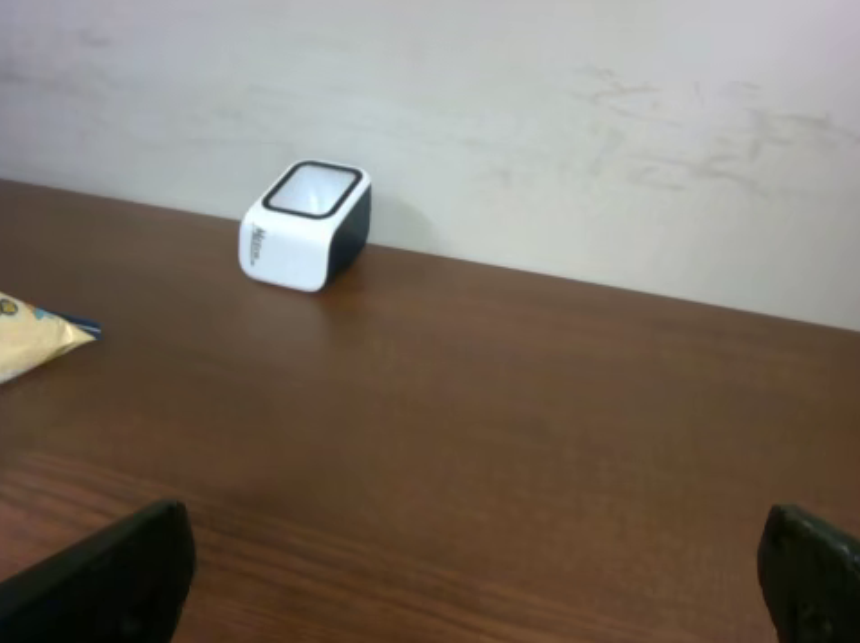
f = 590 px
Q: Are my finger tips less than 25 centimeters off from the packet seen at (8, 335)?
A: Nope.
